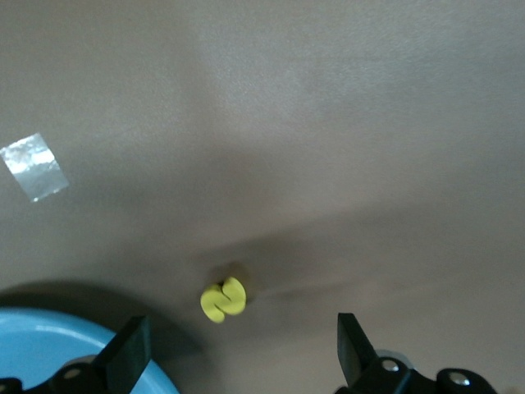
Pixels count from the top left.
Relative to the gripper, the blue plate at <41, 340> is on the left.
